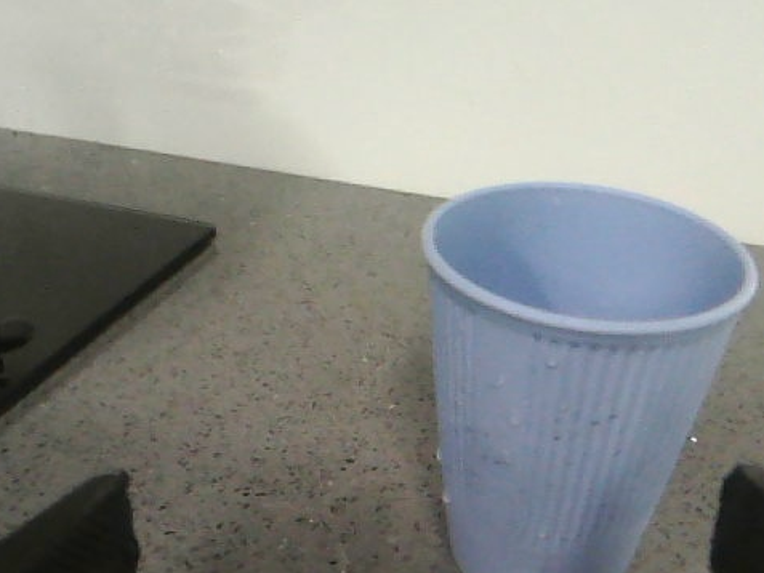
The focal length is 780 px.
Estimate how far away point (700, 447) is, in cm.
30.0
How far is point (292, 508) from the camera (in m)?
0.262
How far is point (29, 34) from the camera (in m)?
0.514
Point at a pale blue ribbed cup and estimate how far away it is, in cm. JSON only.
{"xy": [591, 301], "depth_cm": 23.7}
